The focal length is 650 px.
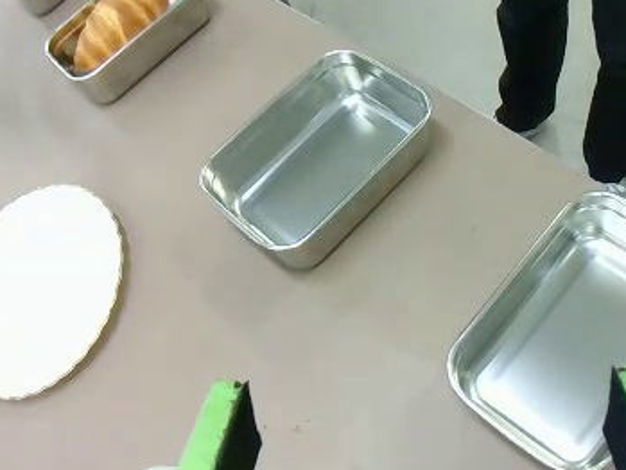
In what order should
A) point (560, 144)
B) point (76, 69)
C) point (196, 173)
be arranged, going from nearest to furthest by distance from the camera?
point (196, 173)
point (76, 69)
point (560, 144)

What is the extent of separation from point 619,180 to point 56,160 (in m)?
1.21

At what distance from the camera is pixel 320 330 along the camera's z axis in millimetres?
505

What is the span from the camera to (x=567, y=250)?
46.6 cm

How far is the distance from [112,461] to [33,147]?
386 millimetres

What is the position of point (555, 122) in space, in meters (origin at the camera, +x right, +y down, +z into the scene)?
(0.619, -0.289, 1.569)

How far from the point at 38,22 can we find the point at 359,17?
1.32 metres

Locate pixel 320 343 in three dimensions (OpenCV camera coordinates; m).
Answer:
(0.005, 0.084, 0.500)

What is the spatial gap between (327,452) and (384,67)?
32.4cm

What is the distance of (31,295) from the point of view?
59.7 cm

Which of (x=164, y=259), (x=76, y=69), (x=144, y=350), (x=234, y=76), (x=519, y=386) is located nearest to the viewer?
(x=519, y=386)

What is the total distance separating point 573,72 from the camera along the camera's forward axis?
1627mm

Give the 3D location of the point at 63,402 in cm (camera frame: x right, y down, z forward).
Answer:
(-22.5, 14.8, 53.8)

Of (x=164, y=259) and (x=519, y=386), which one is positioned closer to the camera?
(x=519, y=386)

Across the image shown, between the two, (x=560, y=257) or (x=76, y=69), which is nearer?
(x=560, y=257)

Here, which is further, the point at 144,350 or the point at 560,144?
the point at 560,144

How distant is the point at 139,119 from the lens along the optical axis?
67.6 centimetres

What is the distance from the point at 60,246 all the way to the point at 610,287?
0.50 m

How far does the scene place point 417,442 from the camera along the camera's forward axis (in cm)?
44.2

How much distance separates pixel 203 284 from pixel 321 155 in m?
0.16

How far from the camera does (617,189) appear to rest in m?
1.42

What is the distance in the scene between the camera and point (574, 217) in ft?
1.46

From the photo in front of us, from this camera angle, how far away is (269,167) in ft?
1.94
